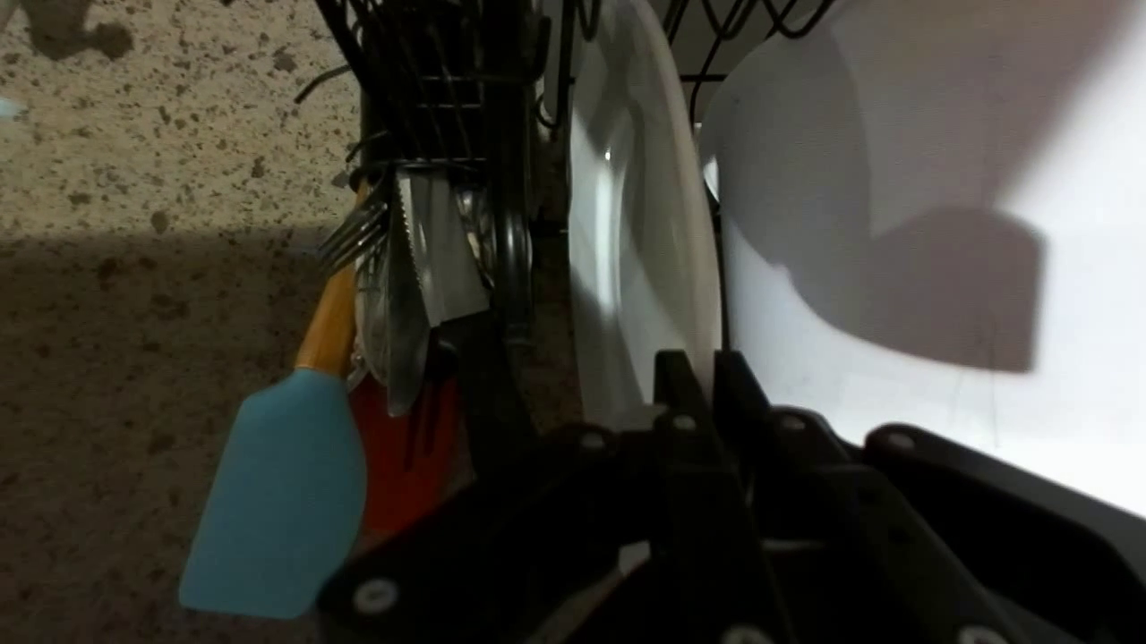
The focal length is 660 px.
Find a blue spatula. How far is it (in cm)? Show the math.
Position in the image: (280, 520)
Edge pixels: (234, 424), (365, 469)
Apparent span = √((365 − 234)² + (469 − 424)²) = 139 px
Actual span ≈ 5.5 cm
Depth = focal length × actual span ÷ apparent span = 660 × 5.5 ÷ 139 = 26.1 cm
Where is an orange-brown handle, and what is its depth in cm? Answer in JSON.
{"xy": [328, 343], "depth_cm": 29.4}
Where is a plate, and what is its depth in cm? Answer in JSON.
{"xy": [920, 135], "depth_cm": 17.0}
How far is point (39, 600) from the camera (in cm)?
36.1
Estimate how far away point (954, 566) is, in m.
0.081
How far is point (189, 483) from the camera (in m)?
0.372
